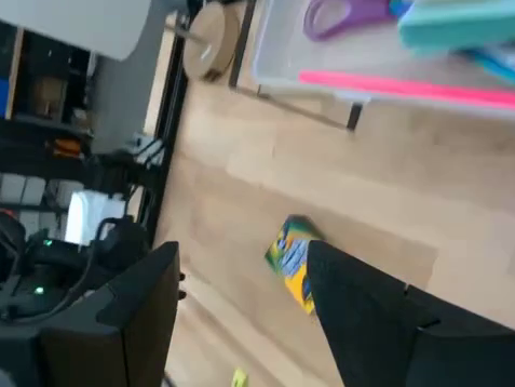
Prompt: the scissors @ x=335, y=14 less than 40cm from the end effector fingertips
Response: yes

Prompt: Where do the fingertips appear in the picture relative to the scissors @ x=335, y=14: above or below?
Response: below

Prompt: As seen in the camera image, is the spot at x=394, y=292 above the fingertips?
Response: no

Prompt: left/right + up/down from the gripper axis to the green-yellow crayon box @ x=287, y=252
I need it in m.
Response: right by 0.09m, down by 0.16m

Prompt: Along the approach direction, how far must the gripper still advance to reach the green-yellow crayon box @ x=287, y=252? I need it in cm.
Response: 28cm

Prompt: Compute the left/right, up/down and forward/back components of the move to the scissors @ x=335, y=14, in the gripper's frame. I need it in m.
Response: right by 0.08m, up by 0.09m, forward by 0.18m

